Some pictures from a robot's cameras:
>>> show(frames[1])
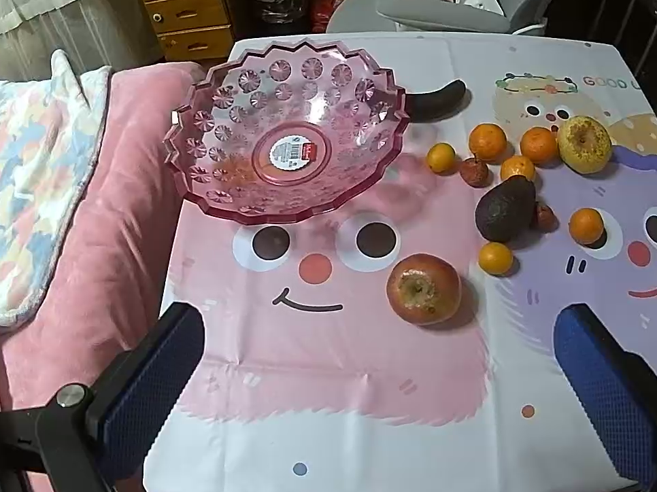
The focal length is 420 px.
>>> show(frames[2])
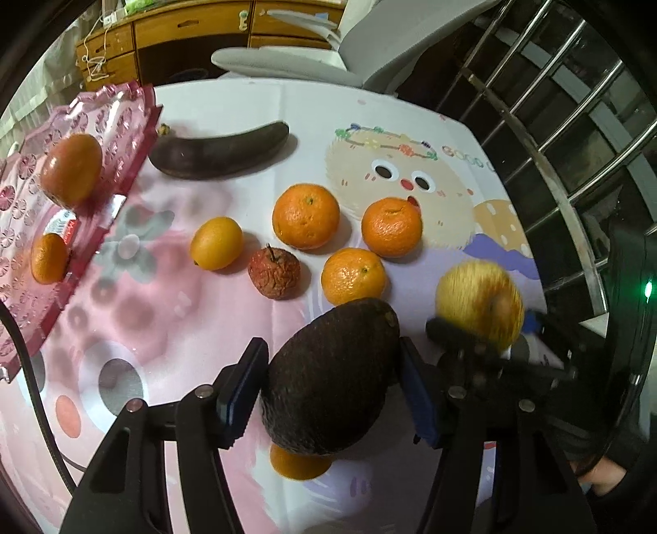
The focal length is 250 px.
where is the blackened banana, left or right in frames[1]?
right
